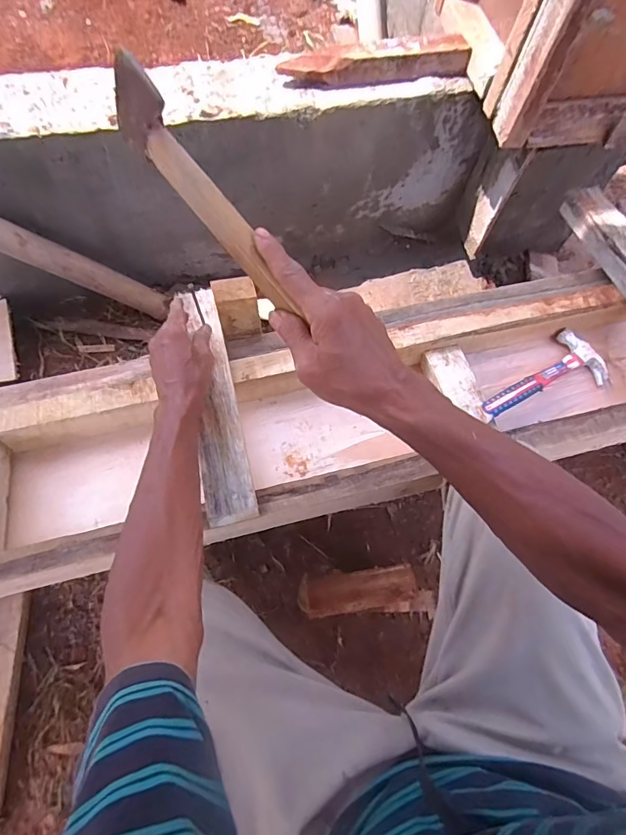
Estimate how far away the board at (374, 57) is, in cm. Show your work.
Edge pixels: (277, 72), (471, 52)
True span parallel to the image plane ~ 32.3 cm
Span in the image = sqrt((471 - 277)**2 + (72 - 52)**2) = 195 px
Focal length ~ 450 px
Depth = focal length * true span / span in the image = 450 * 32.3 / 195 = 74.5 cm
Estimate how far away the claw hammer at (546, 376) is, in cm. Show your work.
Edge pixels: (482, 404), (606, 364)
True span parallel to the image plane ~ 19.2 cm
Span in the image = sqrt((606 - 482)**2 + (404 - 364)**2) = 130 px
Depth = focal length * true span / span in the image = 450 * 19.2 / 130 = 66.5 cm
